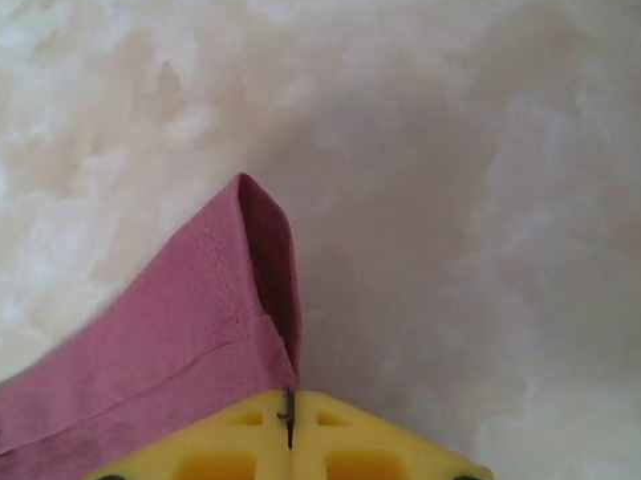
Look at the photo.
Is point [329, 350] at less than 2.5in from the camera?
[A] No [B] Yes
A
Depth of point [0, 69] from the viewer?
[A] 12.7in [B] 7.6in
B
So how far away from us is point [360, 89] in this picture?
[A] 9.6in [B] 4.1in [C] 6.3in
C
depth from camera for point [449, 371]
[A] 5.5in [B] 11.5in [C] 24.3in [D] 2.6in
A
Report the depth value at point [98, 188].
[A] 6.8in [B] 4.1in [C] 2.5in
A
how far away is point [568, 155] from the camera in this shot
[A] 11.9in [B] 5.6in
B
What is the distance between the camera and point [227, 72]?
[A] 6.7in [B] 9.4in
A
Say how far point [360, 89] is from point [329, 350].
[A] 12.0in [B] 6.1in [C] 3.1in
C
